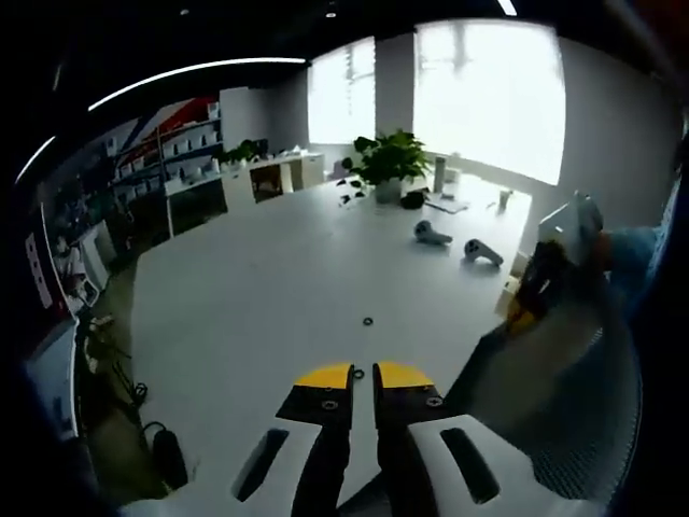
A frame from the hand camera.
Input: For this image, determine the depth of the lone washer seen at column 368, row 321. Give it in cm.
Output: about 45.1 centimetres
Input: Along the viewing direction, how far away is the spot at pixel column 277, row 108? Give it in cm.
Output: about 410.3 centimetres
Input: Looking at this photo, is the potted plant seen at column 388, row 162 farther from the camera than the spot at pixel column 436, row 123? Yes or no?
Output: no
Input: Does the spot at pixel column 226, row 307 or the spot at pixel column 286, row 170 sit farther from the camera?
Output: the spot at pixel column 286, row 170
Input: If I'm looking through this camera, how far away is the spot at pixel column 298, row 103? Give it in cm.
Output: about 366.2 centimetres
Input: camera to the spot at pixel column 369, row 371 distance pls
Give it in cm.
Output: about 35.6 centimetres
